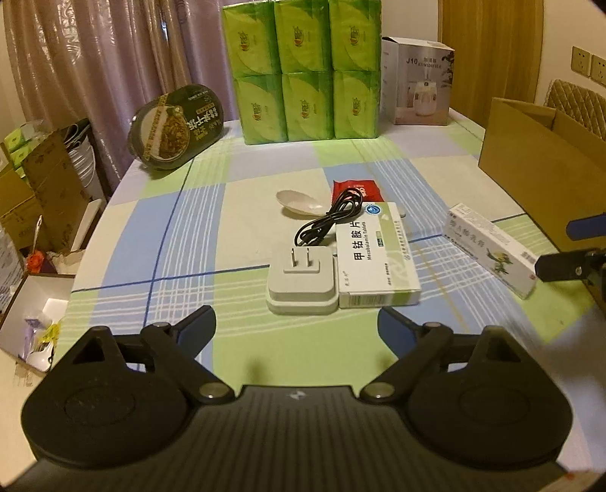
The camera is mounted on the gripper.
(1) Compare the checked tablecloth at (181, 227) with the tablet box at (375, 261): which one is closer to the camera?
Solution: the tablet box
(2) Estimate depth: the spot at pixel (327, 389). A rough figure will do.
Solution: 6 centimeters
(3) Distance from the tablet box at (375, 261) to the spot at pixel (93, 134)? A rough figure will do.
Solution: 154 centimeters
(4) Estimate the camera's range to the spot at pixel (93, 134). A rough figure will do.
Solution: 111 centimeters
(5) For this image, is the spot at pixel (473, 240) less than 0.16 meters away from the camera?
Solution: no
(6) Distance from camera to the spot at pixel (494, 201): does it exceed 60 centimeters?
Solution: no
